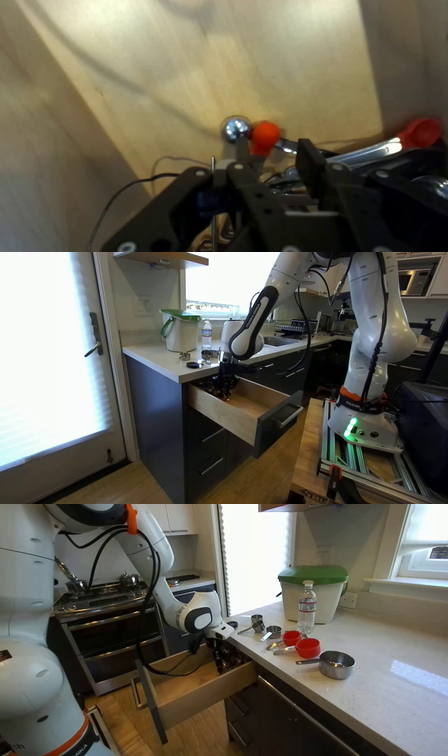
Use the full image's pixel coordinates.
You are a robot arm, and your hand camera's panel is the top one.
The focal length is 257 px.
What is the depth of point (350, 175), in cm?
12.1
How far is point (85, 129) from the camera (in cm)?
17.6
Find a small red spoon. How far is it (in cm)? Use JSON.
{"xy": [265, 137], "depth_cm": 17.7}
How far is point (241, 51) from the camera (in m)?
0.163
